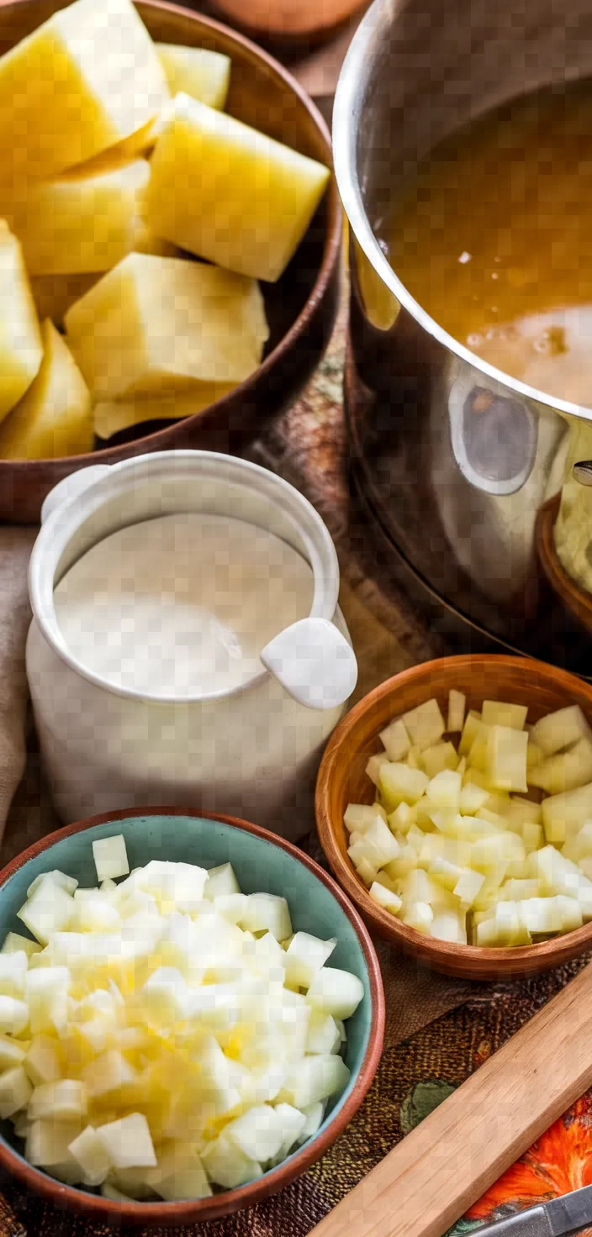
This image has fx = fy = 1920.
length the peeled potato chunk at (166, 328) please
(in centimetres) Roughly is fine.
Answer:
Probably 6 centimetres.
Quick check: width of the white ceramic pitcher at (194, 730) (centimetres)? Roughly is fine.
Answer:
Roughly 9 centimetres.
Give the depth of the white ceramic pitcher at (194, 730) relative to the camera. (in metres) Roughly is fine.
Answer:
Roughly 0.49 metres.
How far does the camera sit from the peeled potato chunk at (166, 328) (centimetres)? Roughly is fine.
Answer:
Around 55 centimetres.
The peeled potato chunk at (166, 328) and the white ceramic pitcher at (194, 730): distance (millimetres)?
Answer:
My estimate is 128 millimetres.
